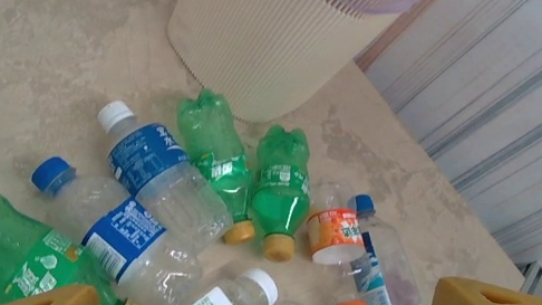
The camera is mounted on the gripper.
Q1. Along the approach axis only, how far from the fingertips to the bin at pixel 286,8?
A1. 38.4 cm

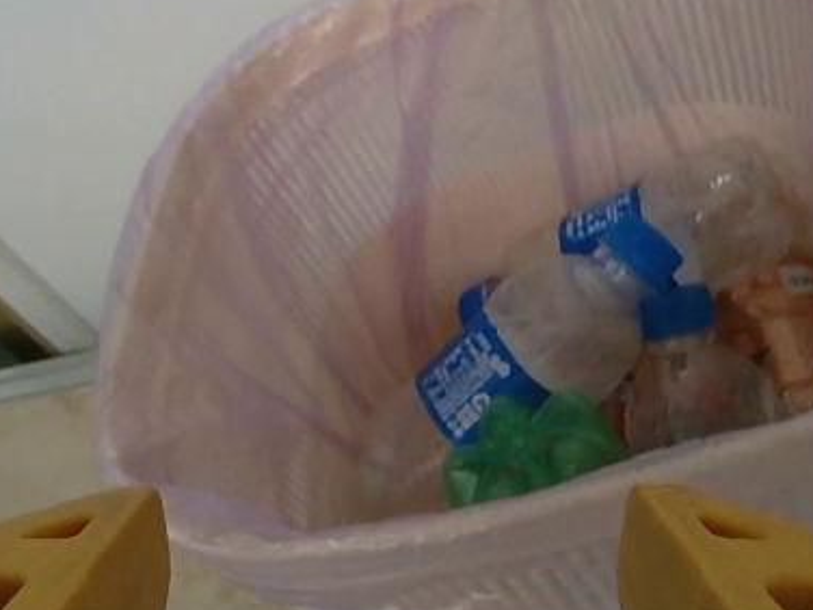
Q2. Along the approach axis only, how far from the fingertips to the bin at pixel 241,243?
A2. 22.8 cm

